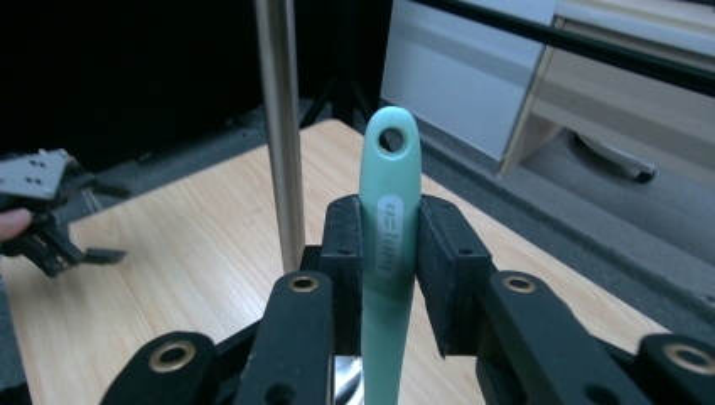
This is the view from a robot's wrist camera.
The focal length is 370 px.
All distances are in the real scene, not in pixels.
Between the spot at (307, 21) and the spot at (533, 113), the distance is 3.6 feet.
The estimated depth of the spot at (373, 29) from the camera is 5.0 feet.
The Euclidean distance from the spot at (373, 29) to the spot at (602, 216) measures 4.0 feet.
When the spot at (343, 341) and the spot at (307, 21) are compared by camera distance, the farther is the spot at (307, 21).
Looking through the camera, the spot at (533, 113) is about 5.0 feet away.
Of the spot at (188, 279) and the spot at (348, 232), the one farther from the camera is the spot at (188, 279).
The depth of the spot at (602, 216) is 4.9 feet.
